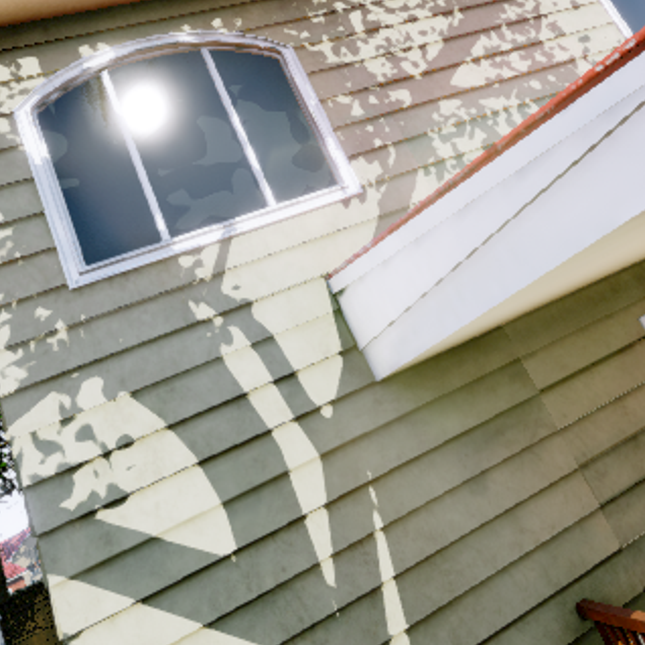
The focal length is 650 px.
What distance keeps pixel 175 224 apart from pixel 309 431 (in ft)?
5.12

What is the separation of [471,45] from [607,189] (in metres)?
3.83

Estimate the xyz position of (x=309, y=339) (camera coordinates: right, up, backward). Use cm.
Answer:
(-8, -8, -416)

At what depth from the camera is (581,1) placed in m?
5.42

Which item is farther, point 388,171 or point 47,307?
point 388,171

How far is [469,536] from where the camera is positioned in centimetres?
407

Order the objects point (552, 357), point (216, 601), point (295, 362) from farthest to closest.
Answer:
point (552, 357)
point (295, 362)
point (216, 601)

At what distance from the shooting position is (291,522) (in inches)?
154

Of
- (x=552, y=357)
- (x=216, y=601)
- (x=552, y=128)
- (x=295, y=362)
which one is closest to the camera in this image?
(x=552, y=128)

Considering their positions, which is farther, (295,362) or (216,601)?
(295,362)

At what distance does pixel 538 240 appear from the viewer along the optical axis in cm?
213

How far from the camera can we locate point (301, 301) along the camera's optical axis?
4.21 m

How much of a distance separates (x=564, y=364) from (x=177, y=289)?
261 cm

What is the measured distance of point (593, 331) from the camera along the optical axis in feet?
15.0

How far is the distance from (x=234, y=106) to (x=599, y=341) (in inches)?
121

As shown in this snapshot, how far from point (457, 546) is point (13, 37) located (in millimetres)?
4362

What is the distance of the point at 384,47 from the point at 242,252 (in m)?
2.09

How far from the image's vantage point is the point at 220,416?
13.0 feet

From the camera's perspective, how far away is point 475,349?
14.3ft

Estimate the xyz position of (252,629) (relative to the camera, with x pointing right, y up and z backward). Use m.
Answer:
(-0.36, -1.55, -3.73)

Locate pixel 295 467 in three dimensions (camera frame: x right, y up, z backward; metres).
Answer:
(-0.16, -0.80, -3.97)

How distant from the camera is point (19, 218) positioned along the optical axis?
3.98 metres

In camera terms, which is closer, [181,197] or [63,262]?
[63,262]
